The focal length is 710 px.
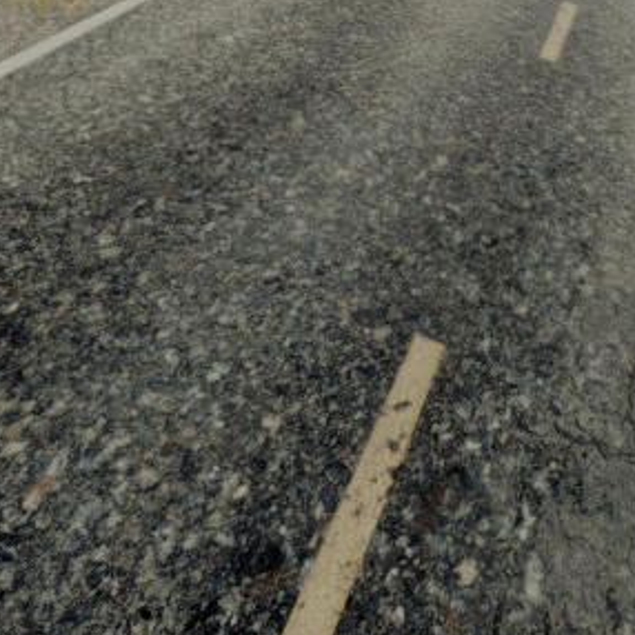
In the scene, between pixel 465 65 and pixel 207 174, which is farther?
pixel 465 65

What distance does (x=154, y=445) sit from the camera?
3.28m

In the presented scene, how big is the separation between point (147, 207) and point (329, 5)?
11.7 ft

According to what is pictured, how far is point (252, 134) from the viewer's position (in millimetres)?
5079

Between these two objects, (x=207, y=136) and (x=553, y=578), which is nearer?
(x=553, y=578)

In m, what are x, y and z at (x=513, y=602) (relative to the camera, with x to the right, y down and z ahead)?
(0.81, 1.15, 2.85)

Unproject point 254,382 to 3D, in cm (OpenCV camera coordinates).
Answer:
(-27, 30, 354)

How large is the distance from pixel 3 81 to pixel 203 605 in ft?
13.6

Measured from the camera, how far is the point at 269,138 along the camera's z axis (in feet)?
16.6

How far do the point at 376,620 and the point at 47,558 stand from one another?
1.24 meters

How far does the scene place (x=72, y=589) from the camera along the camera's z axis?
2845mm

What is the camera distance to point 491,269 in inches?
167

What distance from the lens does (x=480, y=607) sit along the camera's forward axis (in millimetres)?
2835

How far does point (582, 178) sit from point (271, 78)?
2571 millimetres

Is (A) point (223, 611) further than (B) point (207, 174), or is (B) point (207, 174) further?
(B) point (207, 174)

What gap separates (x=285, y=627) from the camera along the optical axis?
9.05 ft

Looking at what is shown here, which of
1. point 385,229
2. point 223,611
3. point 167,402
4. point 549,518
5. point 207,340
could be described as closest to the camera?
point 223,611

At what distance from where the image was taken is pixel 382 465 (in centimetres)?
325

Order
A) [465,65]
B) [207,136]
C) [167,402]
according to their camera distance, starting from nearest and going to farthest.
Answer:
1. [167,402]
2. [207,136]
3. [465,65]

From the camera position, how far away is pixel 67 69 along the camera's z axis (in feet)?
18.2

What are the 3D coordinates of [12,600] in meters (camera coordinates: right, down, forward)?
(-1.03, 0.98, 2.81)

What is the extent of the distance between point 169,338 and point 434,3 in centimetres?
520

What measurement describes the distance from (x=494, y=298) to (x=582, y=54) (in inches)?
158
